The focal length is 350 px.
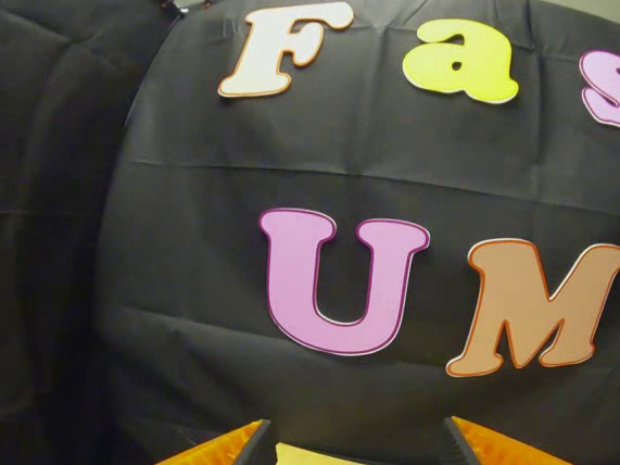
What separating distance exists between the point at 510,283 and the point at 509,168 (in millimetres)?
223

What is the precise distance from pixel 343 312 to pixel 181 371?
16.29 inches

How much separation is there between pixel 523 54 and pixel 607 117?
0.215 metres

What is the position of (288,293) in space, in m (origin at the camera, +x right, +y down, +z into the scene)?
(-0.042, 0.127, 0.623)

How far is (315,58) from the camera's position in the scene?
2.002 ft

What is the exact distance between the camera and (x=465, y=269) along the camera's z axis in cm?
52.4

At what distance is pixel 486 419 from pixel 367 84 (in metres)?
0.776

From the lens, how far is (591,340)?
1.474 ft

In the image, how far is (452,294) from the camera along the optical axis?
1.744ft

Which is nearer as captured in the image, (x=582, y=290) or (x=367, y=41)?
(x=582, y=290)

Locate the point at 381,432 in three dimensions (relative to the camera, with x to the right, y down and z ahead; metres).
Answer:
(0.132, 0.465, 0.580)

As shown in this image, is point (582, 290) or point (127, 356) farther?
point (127, 356)

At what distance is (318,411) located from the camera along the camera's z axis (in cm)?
61.8

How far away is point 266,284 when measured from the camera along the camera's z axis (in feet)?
2.090

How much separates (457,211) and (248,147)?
1.349 ft

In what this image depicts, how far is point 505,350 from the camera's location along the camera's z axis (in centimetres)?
50.3

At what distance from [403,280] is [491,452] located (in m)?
0.475

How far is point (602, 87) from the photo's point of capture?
43.3 cm

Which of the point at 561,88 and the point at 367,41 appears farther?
the point at 367,41

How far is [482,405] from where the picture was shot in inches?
20.39

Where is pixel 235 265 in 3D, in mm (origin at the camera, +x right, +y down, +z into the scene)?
(-148, 71, 658)
